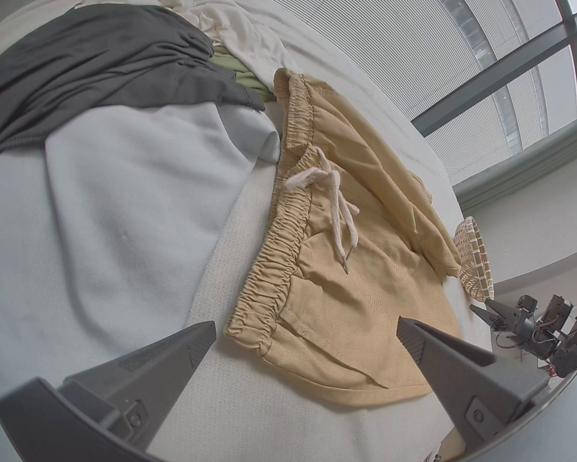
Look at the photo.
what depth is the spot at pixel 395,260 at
The distance between the lens and the spot at pixel 395,260 is 23.5 centimeters.

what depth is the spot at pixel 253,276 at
The distance between the lens and the spot at pixel 253,276 is 12.5 centimeters.

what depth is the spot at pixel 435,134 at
The distance between the lens and the spot at pixel 435,134 is 105.3 centimeters.

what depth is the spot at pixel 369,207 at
The distance between the lens and the spot at pixel 369,207 is 23.4 centimeters.

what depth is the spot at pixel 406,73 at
The distance between the lens and the spot at pixel 406,73 is 83.5 centimeters.

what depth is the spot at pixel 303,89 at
The distance between the lens and the spot at pixel 303,89 is 20.6 centimeters.

